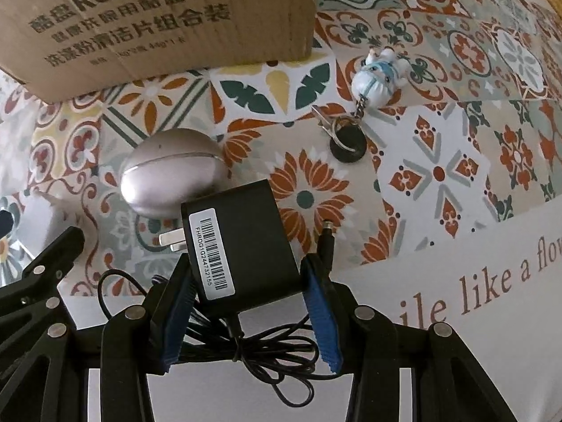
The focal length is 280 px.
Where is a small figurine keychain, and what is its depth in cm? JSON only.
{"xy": [379, 76], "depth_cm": 13.8}
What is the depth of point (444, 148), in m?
0.15
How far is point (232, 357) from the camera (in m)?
0.10
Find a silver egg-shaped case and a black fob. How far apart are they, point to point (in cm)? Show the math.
Silver egg-shaped case: pixel (174, 174), depth: about 13.8 cm
Black fob: pixel (348, 143), depth: about 15.0 cm
Offset in the image plane: about 9.8 cm
Depth offset = 15.0 - 13.8 = 1.2 cm
Straight-line distance = sqrt(offset in the image plane^2 + depth offset^2) = sqrt(9.8^2 + 1.2^2) = 9.9 cm
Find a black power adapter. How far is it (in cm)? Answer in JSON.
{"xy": [241, 241], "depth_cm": 10.6}
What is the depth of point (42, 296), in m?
0.09
